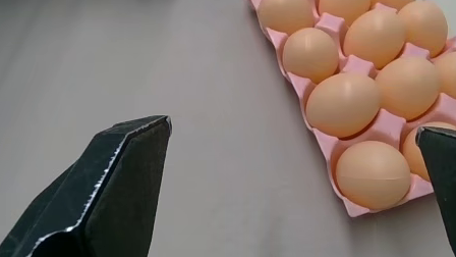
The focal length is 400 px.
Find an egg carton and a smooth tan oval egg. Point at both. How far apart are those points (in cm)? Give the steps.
Egg carton: at (388, 129), depth ≈ 24.2 cm
Smooth tan oval egg: at (375, 39), depth ≈ 27.4 cm
Difference in the image plane ≈ 6.0 cm
Depth difference = 27.4 − 24.2 = 3.2 cm
Straight-line distance = √(difference in the image plane² + depth difference²) = √(6.0² + 3.2²) = 6.8 cm
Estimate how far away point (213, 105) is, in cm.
29.4
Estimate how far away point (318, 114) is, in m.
0.246
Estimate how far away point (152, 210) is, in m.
0.087
